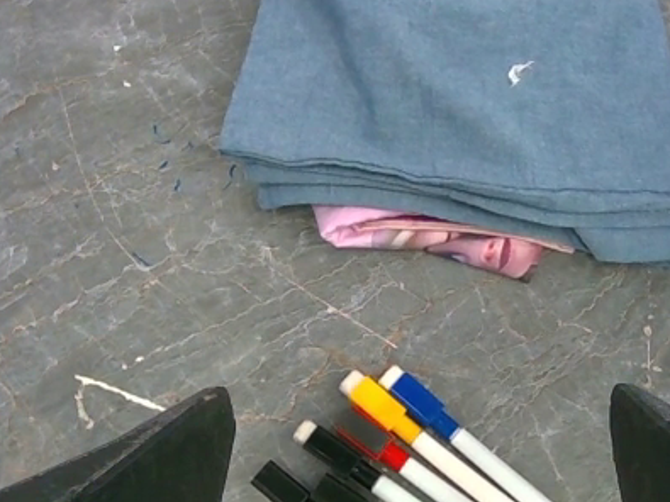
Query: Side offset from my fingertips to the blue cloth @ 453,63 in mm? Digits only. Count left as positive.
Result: -15
